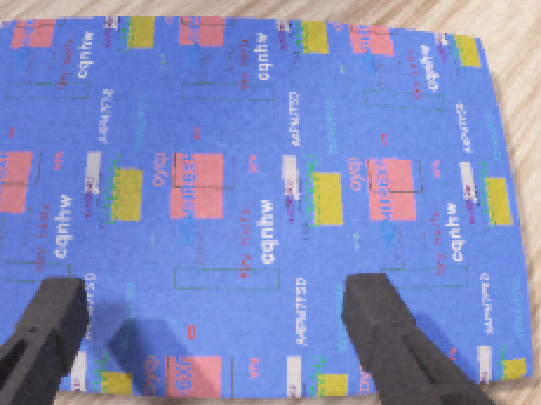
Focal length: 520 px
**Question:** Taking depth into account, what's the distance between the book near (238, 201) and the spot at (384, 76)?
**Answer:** 6.7 cm

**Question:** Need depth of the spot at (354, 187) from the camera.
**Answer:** 15.6 cm

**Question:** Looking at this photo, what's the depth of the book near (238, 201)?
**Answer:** 15.0 cm

